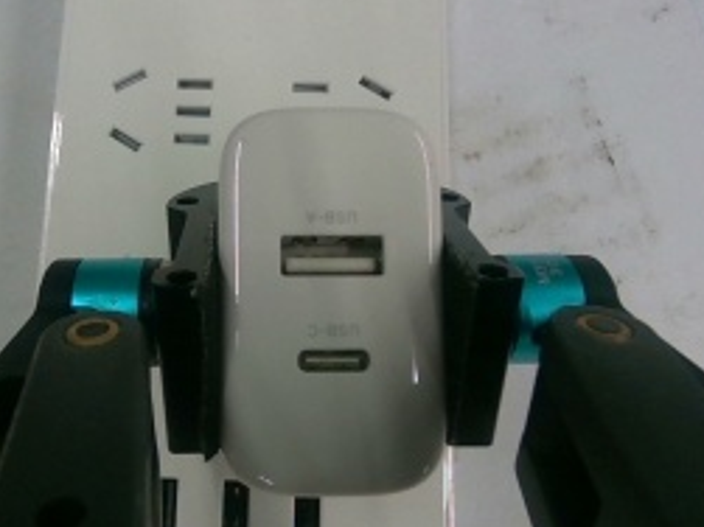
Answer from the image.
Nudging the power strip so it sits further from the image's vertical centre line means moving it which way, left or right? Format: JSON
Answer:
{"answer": "left"}
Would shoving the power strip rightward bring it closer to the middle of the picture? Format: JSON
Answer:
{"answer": "yes"}
